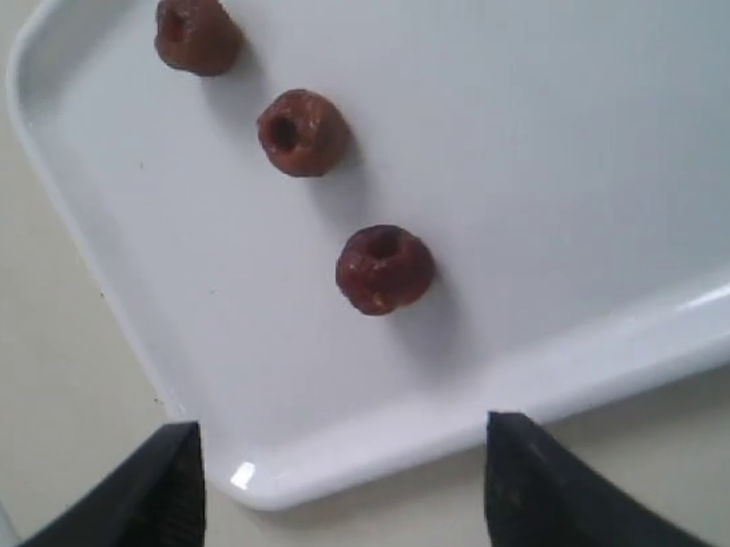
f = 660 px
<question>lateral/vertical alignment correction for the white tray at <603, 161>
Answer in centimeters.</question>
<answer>Right: 6.5 cm and up: 4.4 cm</answer>
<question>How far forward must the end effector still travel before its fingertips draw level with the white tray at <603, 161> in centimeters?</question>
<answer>6.4 cm</answer>
